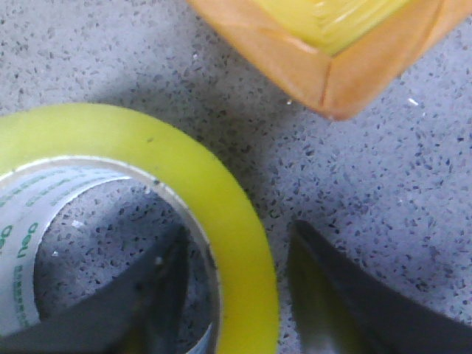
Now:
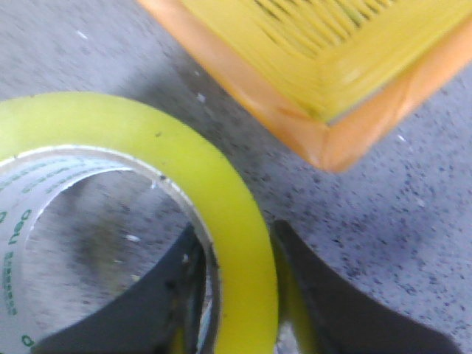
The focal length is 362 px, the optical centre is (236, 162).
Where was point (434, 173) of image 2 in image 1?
[451, 143]
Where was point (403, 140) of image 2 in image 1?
[415, 104]
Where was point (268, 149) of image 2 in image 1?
[249, 112]
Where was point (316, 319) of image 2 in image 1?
on the gripper
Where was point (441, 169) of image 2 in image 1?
[459, 139]
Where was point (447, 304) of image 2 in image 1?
[465, 303]
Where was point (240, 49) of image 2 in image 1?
out of view
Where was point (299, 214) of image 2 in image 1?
[286, 193]
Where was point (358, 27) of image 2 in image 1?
out of view
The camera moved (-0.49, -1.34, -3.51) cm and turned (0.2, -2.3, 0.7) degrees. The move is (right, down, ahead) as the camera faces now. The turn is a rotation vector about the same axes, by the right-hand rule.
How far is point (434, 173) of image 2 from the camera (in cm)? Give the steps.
Same point in image 1: (451, 143)
Lens distortion: small
With the camera's turn undone = (451, 143) rotated by (-0.2, 2.3, -0.7) degrees = (471, 141)
Shift in x = 471 - 434 = 37 px
Pixels from centre = 471 - 236 = 235 px
Depth = (focal length * move right - pixels from centre * move ahead) / shift = (362 * (-0.49) - 235 * (-3.51)) / 37 = (-177.38 - (-824.85)) / 37 = 647.47 / 37 = 17.5 cm
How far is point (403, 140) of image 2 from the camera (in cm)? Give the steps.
Same point in image 1: (415, 104)
Lens distortion: small
With the camera's turn undone = (415, 104) rotated by (-0.2, 2.3, -0.7) degrees = (433, 102)
Shift in y = 102 - 140 = -38 px
Pixels from centre = 102 - 162 = -60 px
Depth = (focal length * move down - pixels from centre * move ahead) / shift = (362 * (-1.34) - (-60) * (-3.51)) / (-38) = (-485.08 - 210.6) / (-38) = -695.68 / (-38) = 18.3 cm
